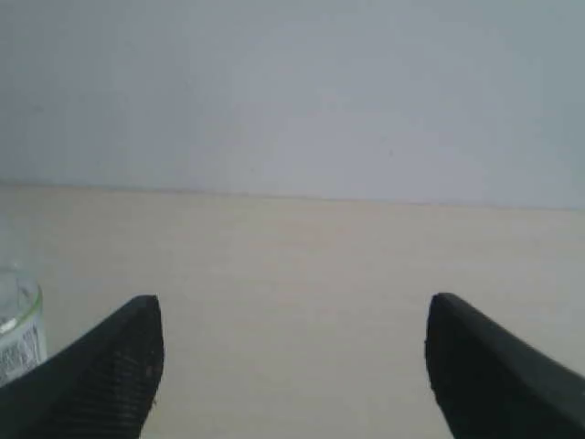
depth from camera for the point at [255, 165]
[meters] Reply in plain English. The point at [255, 165] lies at roughly 0.616 m from the camera.
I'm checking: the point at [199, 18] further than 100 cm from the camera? No
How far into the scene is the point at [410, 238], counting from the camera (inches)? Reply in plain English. The range from the camera to the point at [410, 238] is 21.3 in.
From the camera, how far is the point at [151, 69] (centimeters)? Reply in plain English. The point at [151, 69] sits 55.7 cm from the camera.
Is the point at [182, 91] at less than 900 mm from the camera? Yes
